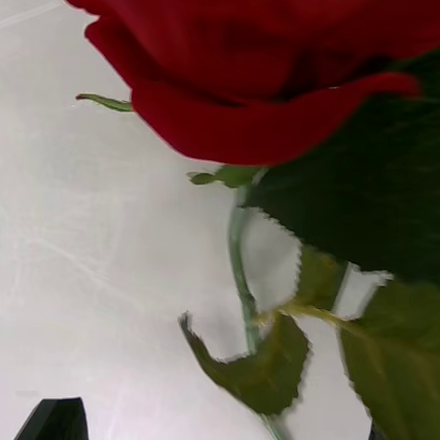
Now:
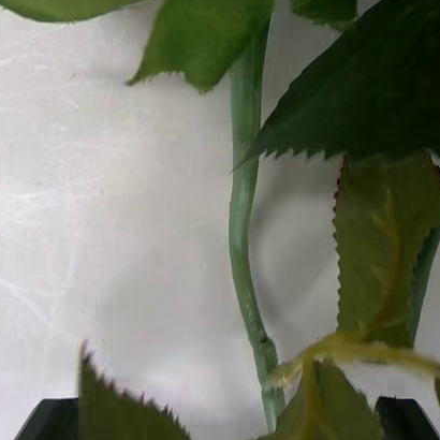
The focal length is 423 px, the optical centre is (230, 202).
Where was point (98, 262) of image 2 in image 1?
[134, 241]
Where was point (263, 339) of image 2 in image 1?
[247, 295]
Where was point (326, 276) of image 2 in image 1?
[289, 255]
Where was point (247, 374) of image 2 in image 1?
[233, 315]
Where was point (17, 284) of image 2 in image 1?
[75, 255]
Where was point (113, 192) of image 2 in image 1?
[147, 197]
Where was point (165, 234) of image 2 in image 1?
[182, 225]
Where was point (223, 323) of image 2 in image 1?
[219, 283]
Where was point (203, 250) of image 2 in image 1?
[207, 236]
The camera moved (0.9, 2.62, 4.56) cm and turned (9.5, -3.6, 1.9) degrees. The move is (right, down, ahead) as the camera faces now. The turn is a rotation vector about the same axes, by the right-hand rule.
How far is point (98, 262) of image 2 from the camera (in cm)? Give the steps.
Same point in image 1: (134, 241)
Lens distortion: small
Corrected for the turn = (134, 241) rotated by (-9.5, 3.6, -1.9) degrees = (162, 315)
Disparity in x = 162 − 98 = 64 px
Pixels from centre = 162 − 230 = -68 px
Depth = (focal length × move right − pixels from centre × move ahead) / disparity = (423 × 0.9 − (-68) × 4.56) / 64 = (380.7 − (-310.08)) / 64 = 690.78 / 64 = 10.8 cm
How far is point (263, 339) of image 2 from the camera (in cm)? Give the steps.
Same point in image 1: (247, 295)
Lens distortion: small
Corrected for the turn = (247, 295) rotated by (-9.5, 3.6, -1.9) degrees = (280, 372)
Disparity in y = 372 − 339 = 33 px
Pixels from centre = 372 − 202 = 170 px
Depth = (focal length × move down − pixels from centre × move ahead) / disparity = (423 × 2.62 − 170 × 4.56) / 33 = (1108.26 − 775.2) / 33 = 333.06 / 33 = 10.1 cm
